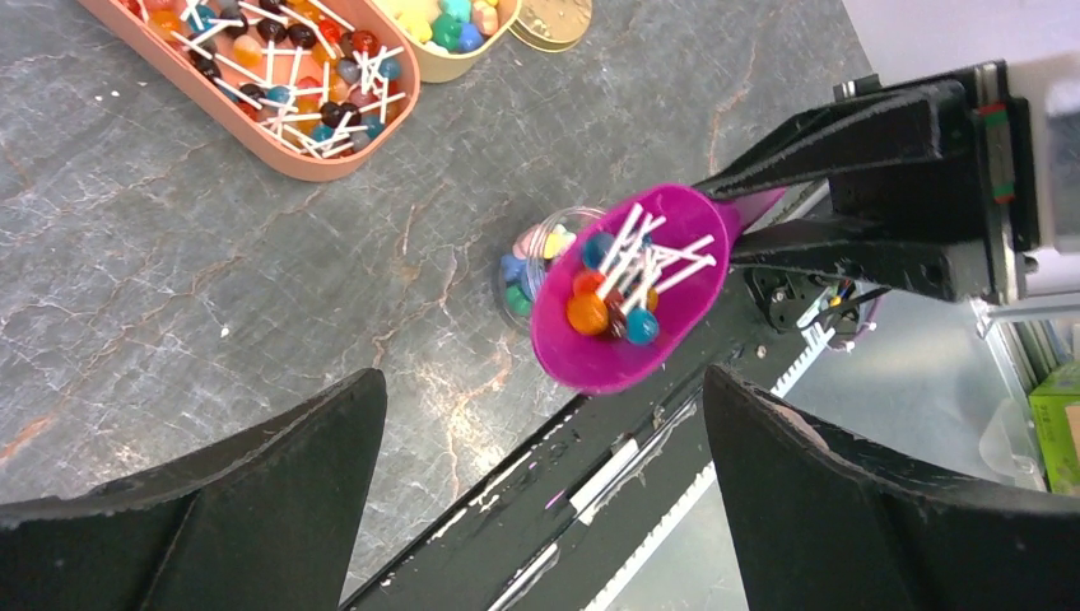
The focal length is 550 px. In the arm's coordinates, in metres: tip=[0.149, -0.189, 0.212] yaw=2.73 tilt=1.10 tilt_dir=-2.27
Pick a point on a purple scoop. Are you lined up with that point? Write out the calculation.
Purple scoop: pixel (597, 365)
Where the gripper would land, going straight down: (376, 383)
Gap right in the image ≈ 0.041 m
Gap up in the image ≈ 0.005 m
Image right, in the arm's axes = (cos(yaw), sin(yaw)) = (cos(2.73), sin(2.73)) = (-0.916, 0.400)
Image up, in the arm's axes = (-sin(yaw), cos(yaw)) = (-0.400, -0.916)
Move = gap right × image right + gap up × image up = 0.041 × (-0.916, 0.400) + 0.005 × (-0.400, -0.916) = (-0.040, 0.012) m
Target = tip + move = (0.149, -0.189) + (-0.040, 0.012) = (0.109, -0.177) m
Length of the move = √((-0.040)² + 0.012²) = 0.042 m
Lined up (within 0.02 m)? 0.042 ≥ 0.02, so no
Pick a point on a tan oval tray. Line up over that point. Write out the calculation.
Tan oval tray: pixel (308, 168)
Where the gripper would land, going straight down: (376, 383)
Gap right in the image ≈ -0.046 m
Gap up in the image ≈ 0.114 m
Image right, in the arm's axes = (cos(yaw), sin(yaw)) = (cos(2.73), sin(2.73)) = (-0.916, 0.400)
Image up, in the arm's axes = (-sin(yaw), cos(yaw)) = (-0.400, -0.916)
Move = gap right × image right + gap up × image up = -0.046 × (-0.916, 0.400) + 0.114 × (-0.400, -0.916) = (-0.003, -0.123) m
Target = tip + move = (0.149, -0.189) + (-0.003, -0.123) = (0.146, -0.312) m
Length of the move = √((-0.003)² + (-0.123)²) = 0.123 m
Already lined up (within 0.02 m)? 0.123 ≥ 0.02, so no
